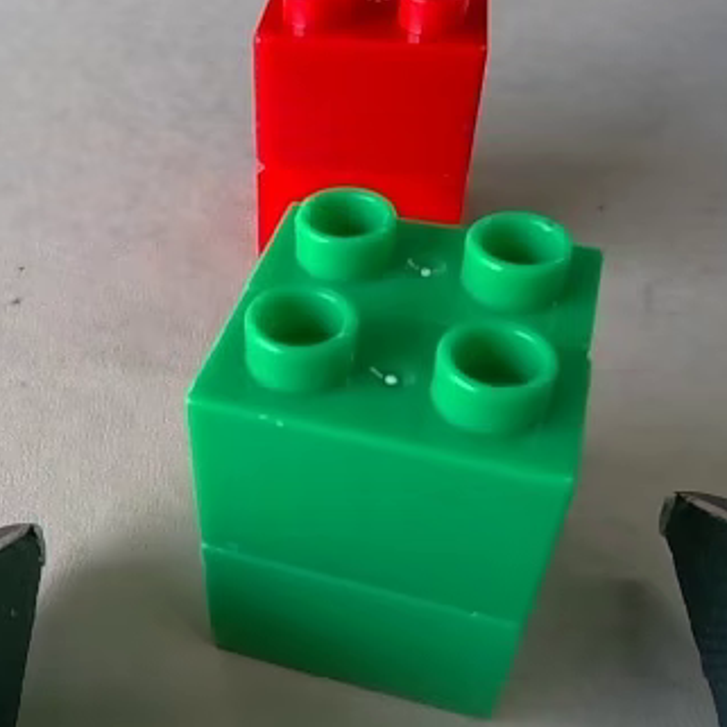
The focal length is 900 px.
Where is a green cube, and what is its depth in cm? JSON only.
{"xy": [388, 399], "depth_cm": 7.2}
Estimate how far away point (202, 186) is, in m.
0.156
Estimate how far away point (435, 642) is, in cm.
8.4
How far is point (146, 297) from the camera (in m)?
0.136
